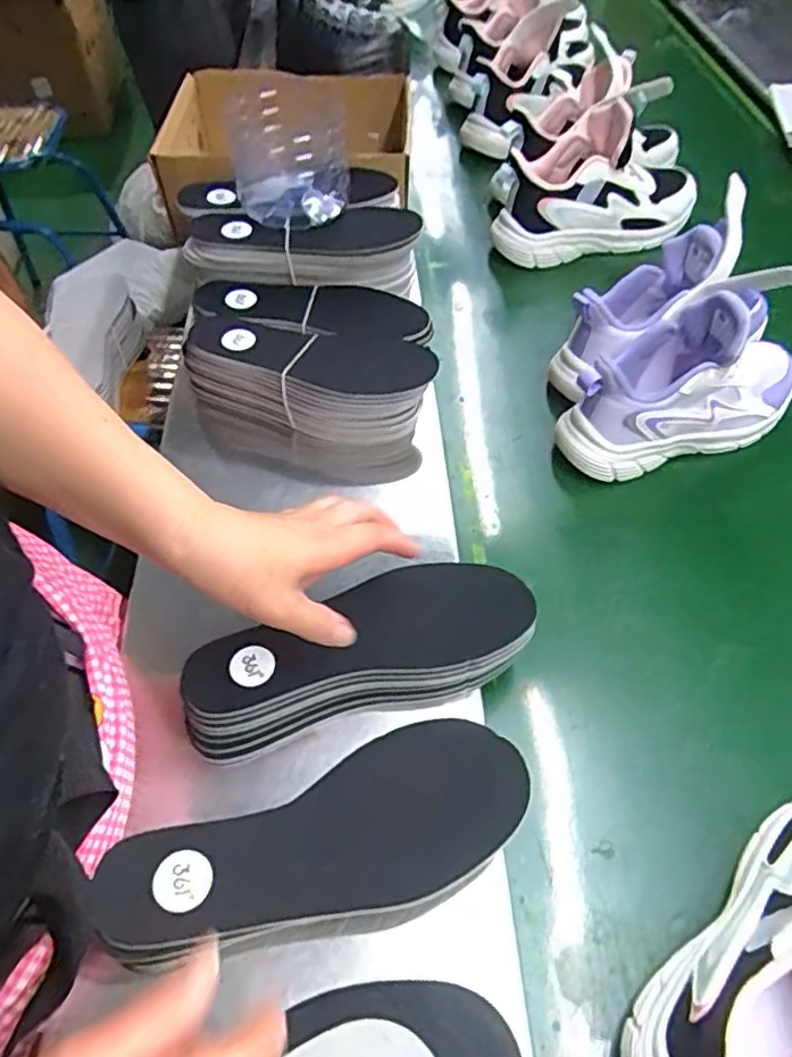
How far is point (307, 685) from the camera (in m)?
0.427
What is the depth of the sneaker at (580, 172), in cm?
77.1
